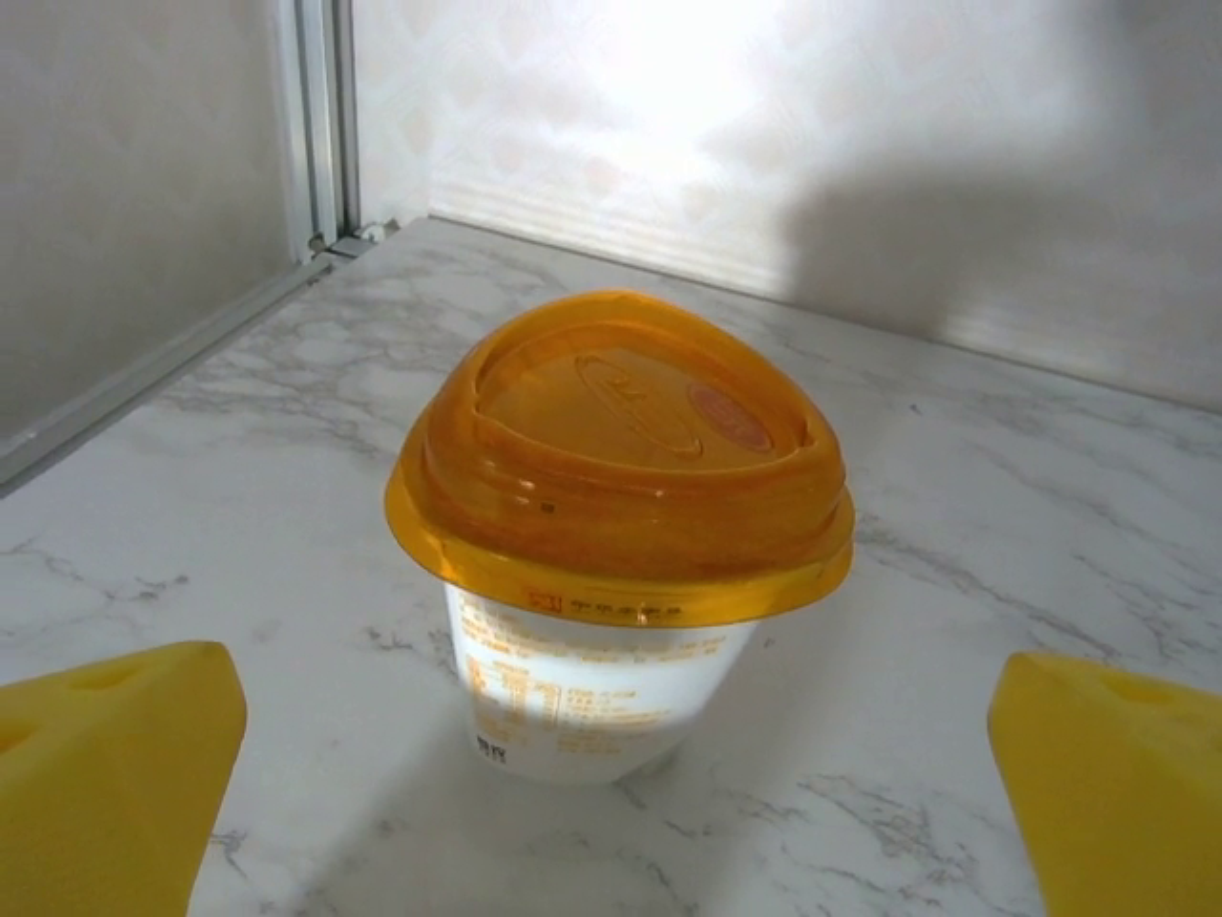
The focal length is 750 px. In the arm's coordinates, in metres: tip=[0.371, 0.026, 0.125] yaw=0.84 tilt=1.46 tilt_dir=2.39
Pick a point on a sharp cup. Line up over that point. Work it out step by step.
Sharp cup: pixel (621, 516)
Where the gripper would land: below the picture
Error right in the picture: about 0.002 m
Error up in the picture: about 0.045 m
Picture right, in the arm's axes = (cos(yaw), sin(yaw)) = (cos(0.84), sin(0.84)) = (0.667, 0.745)
Picture up, in the arm's axes = (-sin(yaw), cos(yaw)) = (-0.745, 0.667)
Move = error right * picture right + error up * picture up = 0.002 * (0.667, 0.745) + 0.045 * (-0.745, 0.667) = (-0.032, 0.032) m
New position = tip + move = (0.371, 0.026) + (-0.032, 0.032) = (0.339, 0.058) m
Length of the move = sqrt((-0.032)^2 + 0.032^2) = 0.045 m
Already lined up (within 0.02 m)? 0.045 >= 0.02, so no
